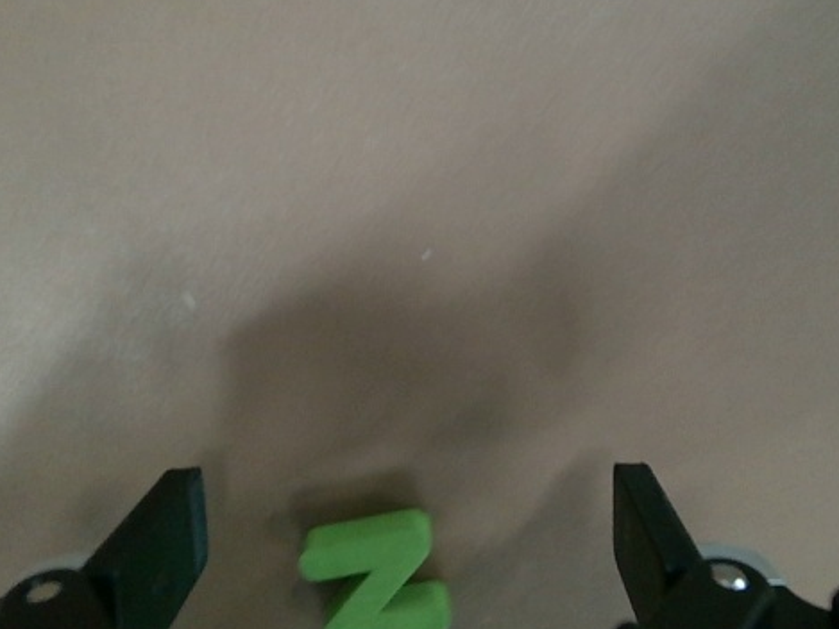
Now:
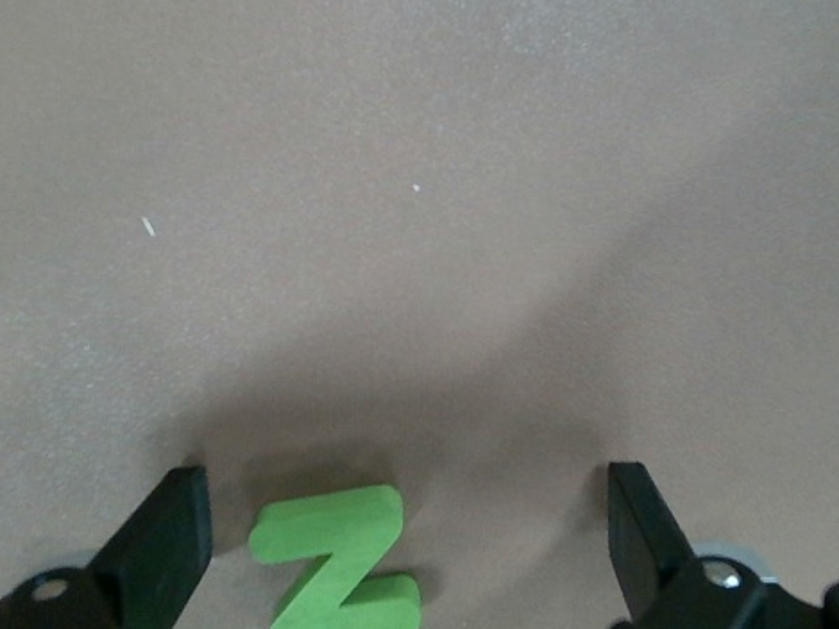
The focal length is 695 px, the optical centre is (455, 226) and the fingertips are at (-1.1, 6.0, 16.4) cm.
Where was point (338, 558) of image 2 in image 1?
[377, 574]
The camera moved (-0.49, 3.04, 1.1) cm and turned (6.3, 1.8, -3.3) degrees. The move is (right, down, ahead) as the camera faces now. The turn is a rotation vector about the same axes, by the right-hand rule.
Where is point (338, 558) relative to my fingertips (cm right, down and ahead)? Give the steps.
Same point in image 1: (377, 574)
Lens distortion: small
Corrected for the turn = (377, 574) rotated by (-6.3, -1.8, 3.3) degrees = (325, 671)
Disparity in y = 671 - 558 = 113 px
Pixels from centre = 671 - 226 = 445 px
Depth = (focal length · move down - pixels from centre · move ahead) / disparity = (695 · 3.04 - 445 · 1.1) / 113 = (2112.8 - 489.5) / 113 = 1623.3 / 113 = 14.4 cm
Right of the camera = (x - centre x) · depth / focal length = (338 - 455) · 14.4 / 695 = -2.4 cm
Down from the camera = (y - centre y) · depth / focal length = (558 - 226) · 14.4 / 695 = 6.9 cm
From the fingertips = (right, down, depth) - fingertips = (-2.4, 6.9, 14.4) - (-1.1, 6.0, 16.4) = (-1.3, 0.9, -2.0) cm
Between the fingers? yes
